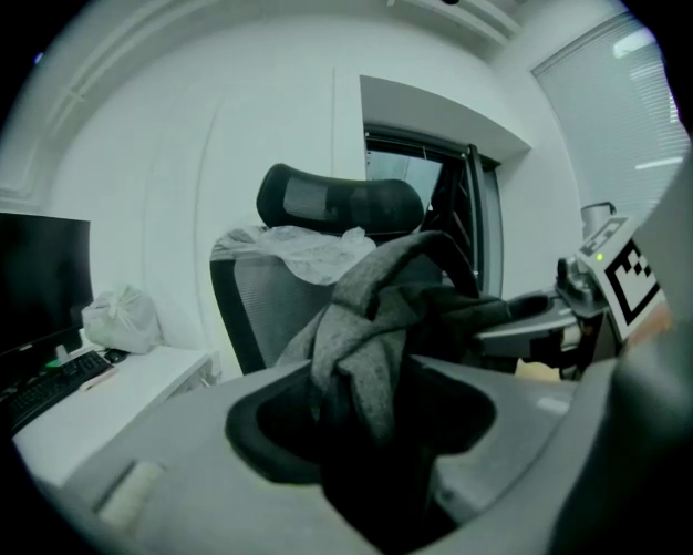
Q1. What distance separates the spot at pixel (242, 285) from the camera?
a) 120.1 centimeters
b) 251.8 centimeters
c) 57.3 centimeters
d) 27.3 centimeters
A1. d

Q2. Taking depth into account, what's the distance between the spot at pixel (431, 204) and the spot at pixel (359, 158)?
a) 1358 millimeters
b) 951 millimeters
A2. b

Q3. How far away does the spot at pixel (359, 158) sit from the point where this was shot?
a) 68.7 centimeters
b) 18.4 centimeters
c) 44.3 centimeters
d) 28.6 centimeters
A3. c

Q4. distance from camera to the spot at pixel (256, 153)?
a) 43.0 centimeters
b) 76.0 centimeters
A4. a

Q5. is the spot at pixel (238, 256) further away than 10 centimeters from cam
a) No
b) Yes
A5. b

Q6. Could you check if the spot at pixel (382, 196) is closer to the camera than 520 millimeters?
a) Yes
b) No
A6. a

